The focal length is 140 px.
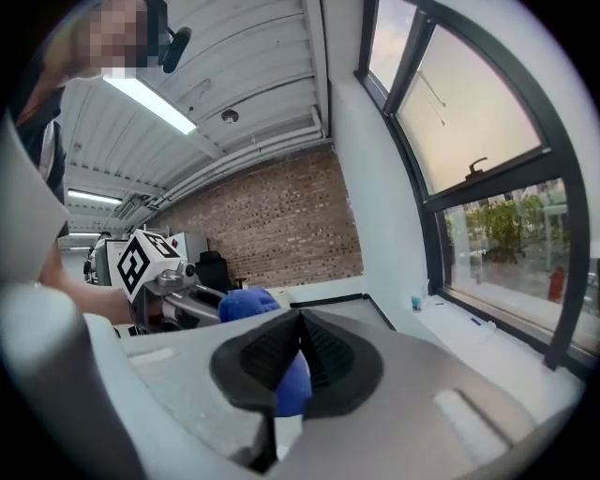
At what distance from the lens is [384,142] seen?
90.2 centimetres

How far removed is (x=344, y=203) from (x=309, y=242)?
789mm

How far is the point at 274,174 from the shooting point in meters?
2.238

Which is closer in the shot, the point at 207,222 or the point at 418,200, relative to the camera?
the point at 418,200

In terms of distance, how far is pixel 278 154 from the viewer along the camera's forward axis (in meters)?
2.174

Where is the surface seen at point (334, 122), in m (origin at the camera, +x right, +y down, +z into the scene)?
(0.476, -1.690, 1.655)

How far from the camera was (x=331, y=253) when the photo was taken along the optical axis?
2.095m

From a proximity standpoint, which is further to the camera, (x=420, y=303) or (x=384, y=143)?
(x=384, y=143)

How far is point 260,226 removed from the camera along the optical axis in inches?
90.06

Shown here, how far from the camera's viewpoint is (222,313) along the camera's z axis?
0.122 m

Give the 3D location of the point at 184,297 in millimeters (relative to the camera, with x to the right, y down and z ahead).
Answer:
(-137, 67, 131)

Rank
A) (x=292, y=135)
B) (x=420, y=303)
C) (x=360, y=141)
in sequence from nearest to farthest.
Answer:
(x=420, y=303)
(x=360, y=141)
(x=292, y=135)

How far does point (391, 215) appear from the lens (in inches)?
36.40

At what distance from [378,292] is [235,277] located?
225.9 cm

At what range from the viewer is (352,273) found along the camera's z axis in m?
2.042

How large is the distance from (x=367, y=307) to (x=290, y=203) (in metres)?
1.873

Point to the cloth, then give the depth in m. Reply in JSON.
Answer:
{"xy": [246, 303], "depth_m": 0.127}

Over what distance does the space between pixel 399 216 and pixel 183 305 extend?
46.30 inches
